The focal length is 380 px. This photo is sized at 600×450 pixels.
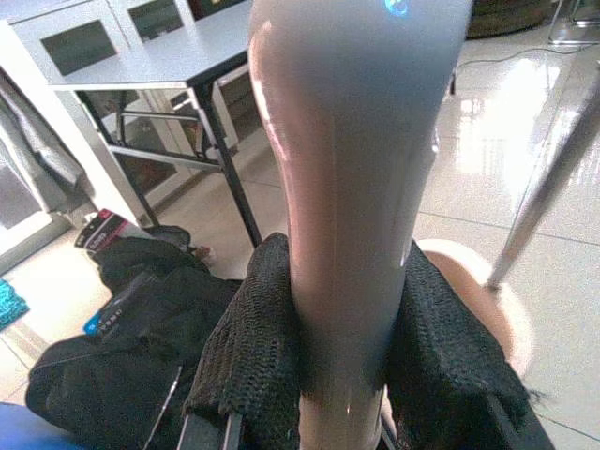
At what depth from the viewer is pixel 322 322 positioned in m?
0.064

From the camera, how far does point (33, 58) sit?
1158mm

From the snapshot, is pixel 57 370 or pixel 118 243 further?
pixel 118 243

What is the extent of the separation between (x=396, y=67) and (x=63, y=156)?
1.691 meters

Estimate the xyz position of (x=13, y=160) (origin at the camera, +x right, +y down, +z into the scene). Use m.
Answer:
(-1.143, -0.259, 1.498)

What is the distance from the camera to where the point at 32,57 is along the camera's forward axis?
115.4 cm

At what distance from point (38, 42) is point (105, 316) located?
0.904m

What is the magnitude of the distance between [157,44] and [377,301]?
4.335 ft

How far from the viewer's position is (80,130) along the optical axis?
128.8 centimetres

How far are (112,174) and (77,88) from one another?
0.498 m

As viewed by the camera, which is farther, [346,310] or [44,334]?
[44,334]

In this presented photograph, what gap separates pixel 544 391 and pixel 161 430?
70.5 cm

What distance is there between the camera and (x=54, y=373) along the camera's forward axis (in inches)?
24.65

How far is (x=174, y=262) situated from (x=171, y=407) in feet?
1.504

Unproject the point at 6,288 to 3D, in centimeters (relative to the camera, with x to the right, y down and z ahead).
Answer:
(-111.5, 23.2, 142.7)

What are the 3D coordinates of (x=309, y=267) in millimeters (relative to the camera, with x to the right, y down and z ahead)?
(1, 7, 61)

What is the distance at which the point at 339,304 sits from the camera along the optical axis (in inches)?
2.42

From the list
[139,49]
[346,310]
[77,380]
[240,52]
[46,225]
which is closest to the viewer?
[346,310]

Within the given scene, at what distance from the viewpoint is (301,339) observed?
0.070 metres

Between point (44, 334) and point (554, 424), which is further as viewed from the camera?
point (44, 334)

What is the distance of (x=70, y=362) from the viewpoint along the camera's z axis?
62.5 centimetres

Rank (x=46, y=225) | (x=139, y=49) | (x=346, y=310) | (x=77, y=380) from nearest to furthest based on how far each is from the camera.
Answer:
(x=346, y=310) → (x=77, y=380) → (x=139, y=49) → (x=46, y=225)

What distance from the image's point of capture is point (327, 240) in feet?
0.188
